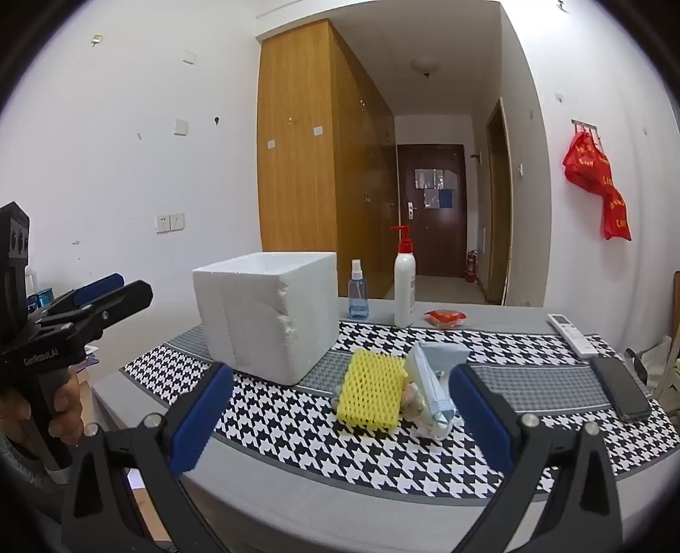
(1) Distance of pixel [488, 295] from the lens in m? Digits only.
Solution: 2.62
(2) Can you tell me whether the worktop @ [298, 502] or the white foam box @ [266, 313] is closer to the camera?
Solution: worktop
(3) what depth is pixel [341, 169] at
I need it in m. Digits only.
Solution: 1.57
